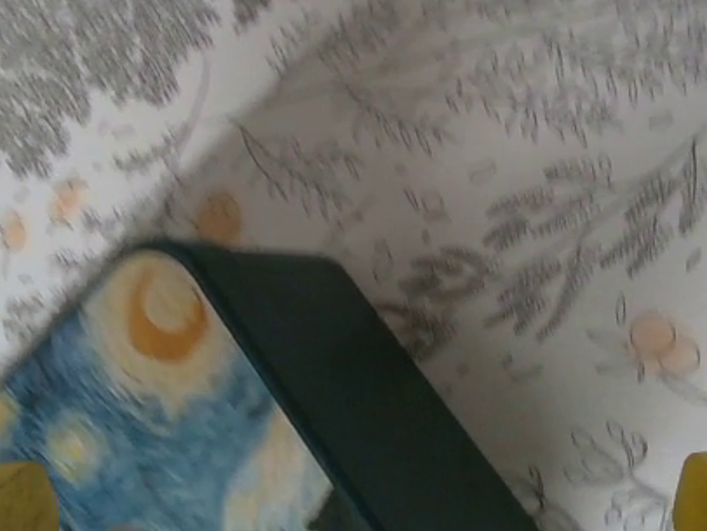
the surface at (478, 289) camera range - 18.9 cm
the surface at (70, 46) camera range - 24.9 cm
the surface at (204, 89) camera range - 22.6 cm
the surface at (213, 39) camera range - 22.4 cm
